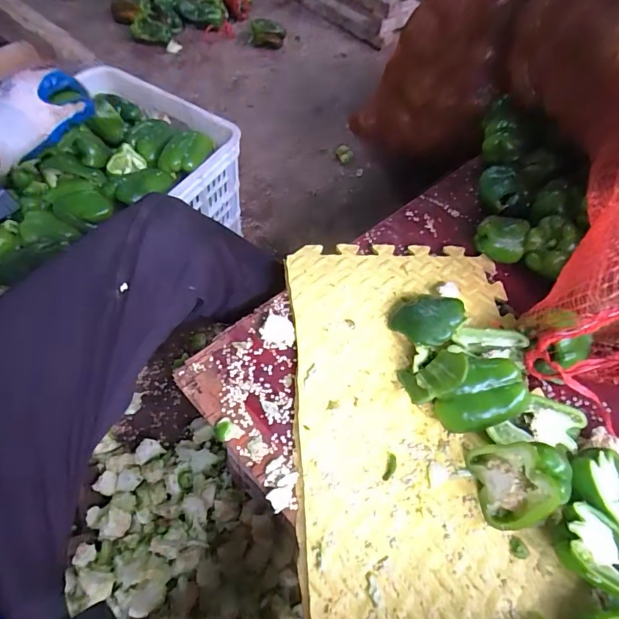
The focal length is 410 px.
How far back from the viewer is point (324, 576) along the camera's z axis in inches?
15.54

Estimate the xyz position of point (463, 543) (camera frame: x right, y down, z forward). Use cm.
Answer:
(15.7, 23.9, 42.1)

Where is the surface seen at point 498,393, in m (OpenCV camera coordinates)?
(0.210, 0.093, 0.460)

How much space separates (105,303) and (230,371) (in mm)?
162

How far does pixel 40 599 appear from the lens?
0.993 ft

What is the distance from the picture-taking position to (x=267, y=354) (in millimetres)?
523

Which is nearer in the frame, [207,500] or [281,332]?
[281,332]

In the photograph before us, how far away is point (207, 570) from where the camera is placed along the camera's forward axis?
58.5 centimetres

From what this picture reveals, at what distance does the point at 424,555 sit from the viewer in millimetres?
412

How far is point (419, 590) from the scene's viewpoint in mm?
396

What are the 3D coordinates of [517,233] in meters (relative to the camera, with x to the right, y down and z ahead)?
(0.307, -0.112, 0.609)

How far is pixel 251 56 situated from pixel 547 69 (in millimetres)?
1099

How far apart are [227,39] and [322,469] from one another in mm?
1615

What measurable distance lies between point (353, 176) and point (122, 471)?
0.92 meters

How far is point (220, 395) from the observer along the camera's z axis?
1.601 ft

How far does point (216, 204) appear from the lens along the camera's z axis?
0.80 metres

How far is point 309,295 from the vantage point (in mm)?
570

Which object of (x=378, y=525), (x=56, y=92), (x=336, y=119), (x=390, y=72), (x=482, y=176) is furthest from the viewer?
(x=336, y=119)

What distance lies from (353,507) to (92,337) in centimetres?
31.8

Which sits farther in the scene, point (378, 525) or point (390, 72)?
point (390, 72)

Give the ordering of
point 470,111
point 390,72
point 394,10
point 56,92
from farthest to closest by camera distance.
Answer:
point 394,10
point 390,72
point 470,111
point 56,92

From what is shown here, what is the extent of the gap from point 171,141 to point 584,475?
30.26 inches

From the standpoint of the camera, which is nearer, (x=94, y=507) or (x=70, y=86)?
(x=70, y=86)
